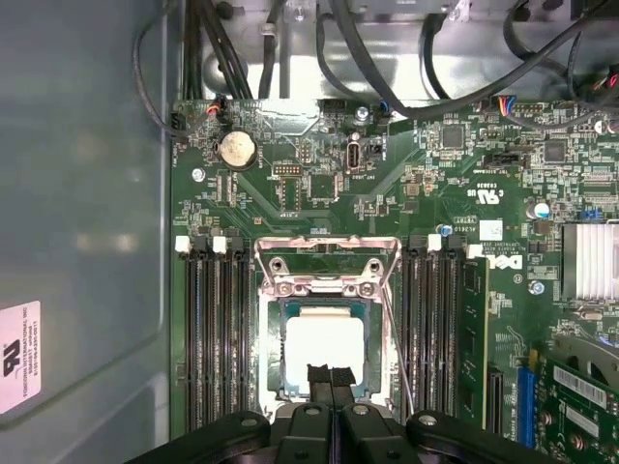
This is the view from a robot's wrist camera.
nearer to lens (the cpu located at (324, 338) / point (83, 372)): point (83, 372)
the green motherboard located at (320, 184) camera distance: 9 in
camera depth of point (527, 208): 9 in
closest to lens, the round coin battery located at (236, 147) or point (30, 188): point (30, 188)
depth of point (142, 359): 8 in
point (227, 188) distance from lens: 9 in
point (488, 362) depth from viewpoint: 9 in
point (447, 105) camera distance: 8 in
